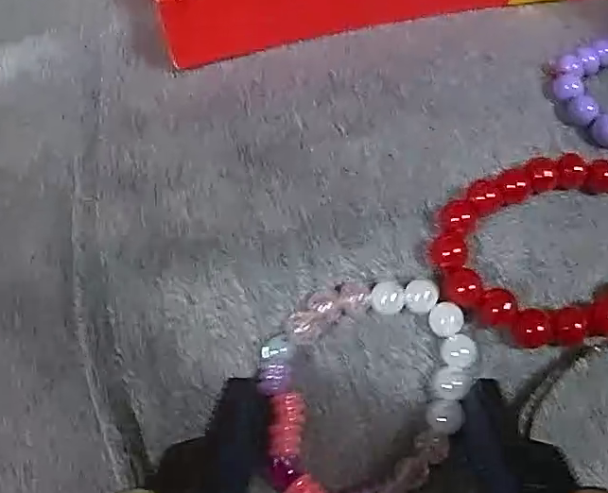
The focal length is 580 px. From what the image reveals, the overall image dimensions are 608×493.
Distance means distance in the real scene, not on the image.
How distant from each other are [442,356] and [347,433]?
2.8cm

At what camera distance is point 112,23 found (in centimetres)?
19.8

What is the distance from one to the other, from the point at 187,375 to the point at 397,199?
69 mm

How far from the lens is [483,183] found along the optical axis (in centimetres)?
14.4

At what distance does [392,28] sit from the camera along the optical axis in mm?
186

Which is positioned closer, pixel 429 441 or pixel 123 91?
pixel 429 441

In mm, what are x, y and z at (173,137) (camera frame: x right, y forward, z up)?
(-38, 165, 32)

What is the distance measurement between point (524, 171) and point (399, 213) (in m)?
0.036

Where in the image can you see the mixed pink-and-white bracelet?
(372, 402)

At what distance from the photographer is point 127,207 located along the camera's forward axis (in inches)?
6.02

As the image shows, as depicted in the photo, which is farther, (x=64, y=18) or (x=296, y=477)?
(x=64, y=18)

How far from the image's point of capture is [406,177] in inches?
6.02

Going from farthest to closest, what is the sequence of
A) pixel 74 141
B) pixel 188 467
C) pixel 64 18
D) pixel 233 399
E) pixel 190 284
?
1. pixel 64 18
2. pixel 74 141
3. pixel 190 284
4. pixel 233 399
5. pixel 188 467

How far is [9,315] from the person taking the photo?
0.137m

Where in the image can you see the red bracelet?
[556,249]

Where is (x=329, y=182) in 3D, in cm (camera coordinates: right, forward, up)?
(0.7, 15.3, 1.7)

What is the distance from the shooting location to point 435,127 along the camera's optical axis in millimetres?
162

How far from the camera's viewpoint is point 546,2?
19.3cm

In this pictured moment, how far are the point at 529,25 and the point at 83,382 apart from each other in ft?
0.595
